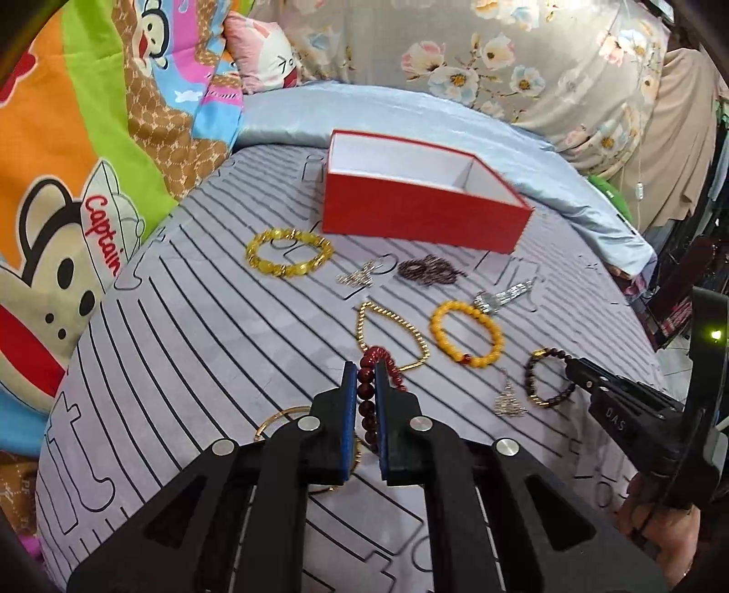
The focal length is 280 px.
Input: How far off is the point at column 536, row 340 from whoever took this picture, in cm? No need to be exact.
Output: 22 centimeters.
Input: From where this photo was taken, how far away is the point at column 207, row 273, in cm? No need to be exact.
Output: 21 centimeters.
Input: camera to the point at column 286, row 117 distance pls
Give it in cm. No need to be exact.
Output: 47 centimeters.
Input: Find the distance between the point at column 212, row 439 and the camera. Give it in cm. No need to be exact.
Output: 13 centimeters.
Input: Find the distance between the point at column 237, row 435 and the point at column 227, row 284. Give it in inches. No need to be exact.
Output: 5 inches.
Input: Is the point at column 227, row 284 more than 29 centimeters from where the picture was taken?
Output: No.
